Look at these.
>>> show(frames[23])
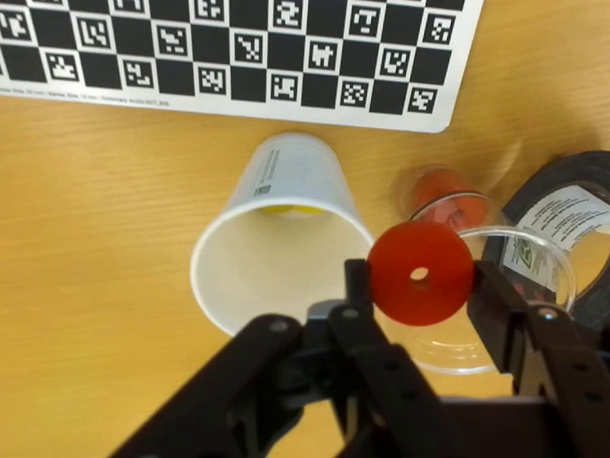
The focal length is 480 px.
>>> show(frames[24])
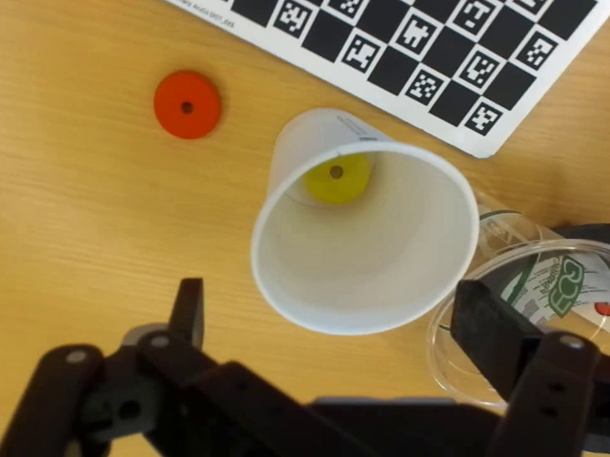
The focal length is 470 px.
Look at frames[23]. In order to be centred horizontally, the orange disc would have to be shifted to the left.
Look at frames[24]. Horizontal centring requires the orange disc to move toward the right.
